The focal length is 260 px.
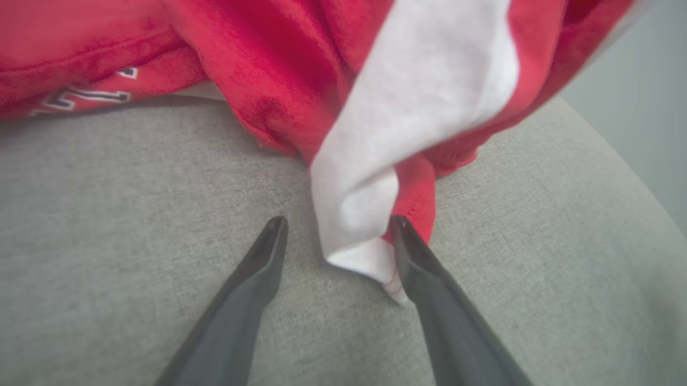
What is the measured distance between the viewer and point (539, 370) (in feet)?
0.37

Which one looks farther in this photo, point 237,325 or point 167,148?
point 167,148

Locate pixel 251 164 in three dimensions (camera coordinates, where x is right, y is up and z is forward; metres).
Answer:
(-0.038, 0.010, 0.112)

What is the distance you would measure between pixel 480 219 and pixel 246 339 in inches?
5.21

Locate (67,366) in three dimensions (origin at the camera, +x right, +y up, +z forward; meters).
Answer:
(-0.067, -0.044, 0.060)

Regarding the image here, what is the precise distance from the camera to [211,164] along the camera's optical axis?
105mm

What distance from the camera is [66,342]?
0.06 metres

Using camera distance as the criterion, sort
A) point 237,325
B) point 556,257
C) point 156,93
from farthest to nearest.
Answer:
point 556,257, point 156,93, point 237,325

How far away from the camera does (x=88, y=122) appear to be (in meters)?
0.10

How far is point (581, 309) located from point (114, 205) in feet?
0.74

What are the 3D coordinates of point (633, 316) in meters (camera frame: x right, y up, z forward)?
(0.176, -0.078, 0.148)

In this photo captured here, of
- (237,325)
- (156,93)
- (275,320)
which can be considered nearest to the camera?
(237,325)

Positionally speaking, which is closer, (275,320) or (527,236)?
(275,320)

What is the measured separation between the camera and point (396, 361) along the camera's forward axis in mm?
94

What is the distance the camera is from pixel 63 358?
0.06 m

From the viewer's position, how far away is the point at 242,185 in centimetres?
10.5

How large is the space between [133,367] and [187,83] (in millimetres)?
108

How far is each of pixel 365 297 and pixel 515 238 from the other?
10.6 cm

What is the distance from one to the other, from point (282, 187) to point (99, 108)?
0.253 ft

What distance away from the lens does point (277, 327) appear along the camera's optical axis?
0.273 feet

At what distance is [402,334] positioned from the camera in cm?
9.9

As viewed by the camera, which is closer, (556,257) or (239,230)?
(239,230)
